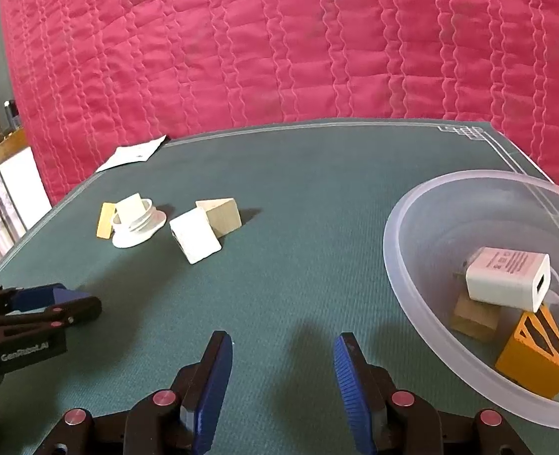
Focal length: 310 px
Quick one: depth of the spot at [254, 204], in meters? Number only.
0.31
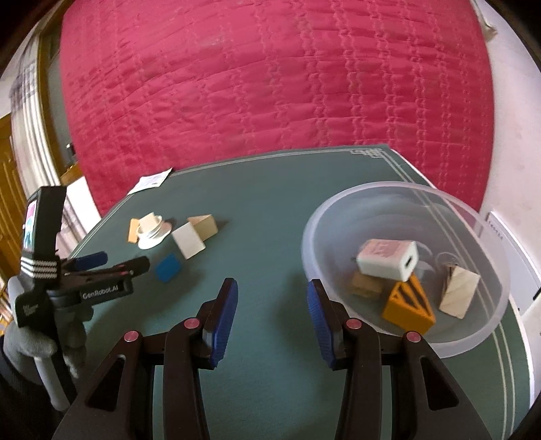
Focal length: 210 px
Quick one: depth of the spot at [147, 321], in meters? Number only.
0.18
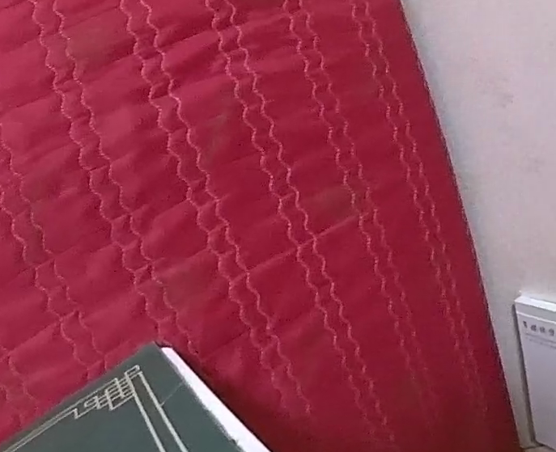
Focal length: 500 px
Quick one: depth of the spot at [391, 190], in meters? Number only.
0.70
